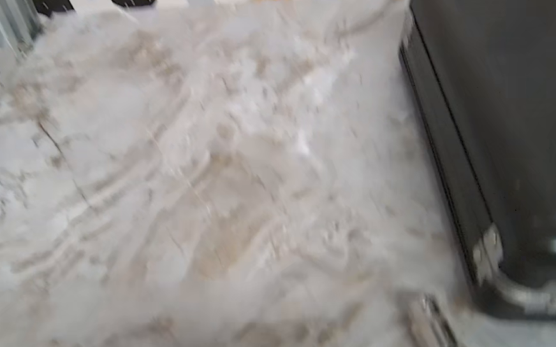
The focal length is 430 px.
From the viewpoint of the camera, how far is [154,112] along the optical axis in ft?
1.07

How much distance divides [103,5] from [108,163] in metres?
0.24

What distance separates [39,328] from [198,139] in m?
0.16

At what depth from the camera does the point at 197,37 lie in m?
0.39

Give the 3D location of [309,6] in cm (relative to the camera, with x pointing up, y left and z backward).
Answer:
(14.0, -2.3, -41.6)

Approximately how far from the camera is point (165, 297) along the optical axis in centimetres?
22.7

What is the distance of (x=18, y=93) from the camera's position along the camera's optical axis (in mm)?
348

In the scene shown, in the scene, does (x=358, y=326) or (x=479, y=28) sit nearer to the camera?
(x=358, y=326)

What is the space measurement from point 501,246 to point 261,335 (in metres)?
0.11

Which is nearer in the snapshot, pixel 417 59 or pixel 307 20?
pixel 417 59

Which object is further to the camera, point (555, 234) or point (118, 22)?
point (118, 22)

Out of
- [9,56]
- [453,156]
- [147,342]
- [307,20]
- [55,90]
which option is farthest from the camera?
[9,56]

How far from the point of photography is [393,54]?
0.36 metres

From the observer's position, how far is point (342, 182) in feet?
0.92

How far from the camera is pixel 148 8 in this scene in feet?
1.48

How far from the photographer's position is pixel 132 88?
0.35m

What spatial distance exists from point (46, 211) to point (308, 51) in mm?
236

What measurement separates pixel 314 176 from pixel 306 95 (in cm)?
7.6

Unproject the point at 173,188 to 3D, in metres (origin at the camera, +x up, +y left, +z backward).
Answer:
(-0.010, 0.070, -0.277)

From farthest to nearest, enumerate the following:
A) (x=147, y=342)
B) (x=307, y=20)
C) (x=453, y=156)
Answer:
(x=307, y=20)
(x=453, y=156)
(x=147, y=342)

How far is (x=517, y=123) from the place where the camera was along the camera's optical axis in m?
0.22

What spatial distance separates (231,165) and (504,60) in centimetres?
15.5

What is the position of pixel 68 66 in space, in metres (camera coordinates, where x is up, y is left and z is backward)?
(0.092, 0.192, -0.371)
